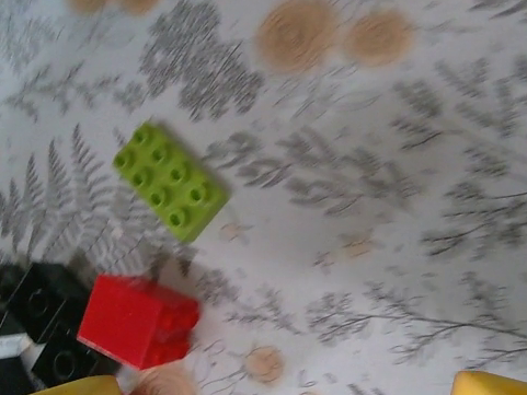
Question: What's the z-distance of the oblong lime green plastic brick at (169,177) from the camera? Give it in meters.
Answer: 0.212 m

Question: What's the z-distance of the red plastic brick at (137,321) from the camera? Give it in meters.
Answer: 0.187 m

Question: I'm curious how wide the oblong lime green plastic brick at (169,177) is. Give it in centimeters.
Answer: 3.3 cm

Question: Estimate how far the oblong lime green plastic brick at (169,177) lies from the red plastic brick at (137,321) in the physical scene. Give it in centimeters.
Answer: 7.1 cm

